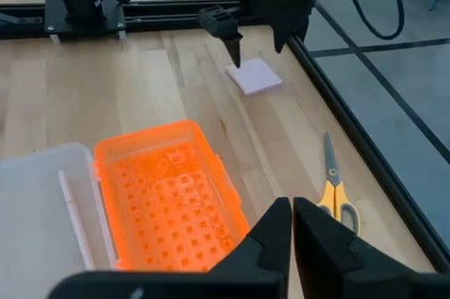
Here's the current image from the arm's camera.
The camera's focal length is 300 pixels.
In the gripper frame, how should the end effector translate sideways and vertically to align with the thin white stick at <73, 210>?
left: 22.6cm, down: 11.3cm
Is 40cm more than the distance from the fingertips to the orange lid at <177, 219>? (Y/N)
Y
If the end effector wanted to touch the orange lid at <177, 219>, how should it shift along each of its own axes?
left: 10.9cm, down: 13.2cm, forward: 21.7cm
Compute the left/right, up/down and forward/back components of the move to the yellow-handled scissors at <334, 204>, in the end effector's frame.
right: 9.3cm, down: 13.8cm, forward: 26.6cm
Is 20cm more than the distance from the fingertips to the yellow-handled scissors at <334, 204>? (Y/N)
N
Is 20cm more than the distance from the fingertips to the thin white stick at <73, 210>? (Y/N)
N
